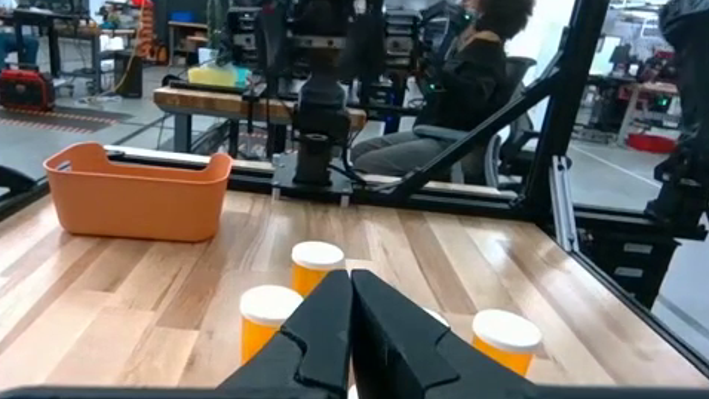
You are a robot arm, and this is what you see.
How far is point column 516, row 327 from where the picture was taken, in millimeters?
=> 347 millimeters
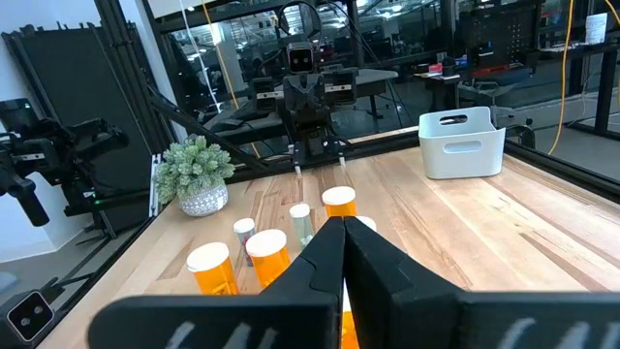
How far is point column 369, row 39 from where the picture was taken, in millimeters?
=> 3356 millimeters
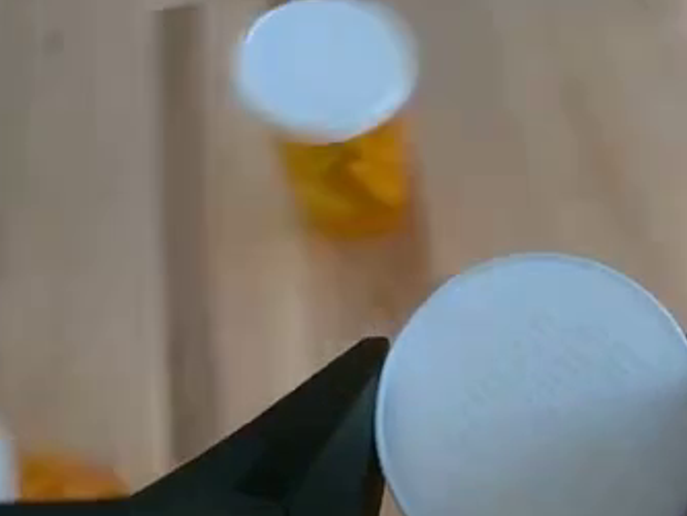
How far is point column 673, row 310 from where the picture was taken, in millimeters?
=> 202 millimeters
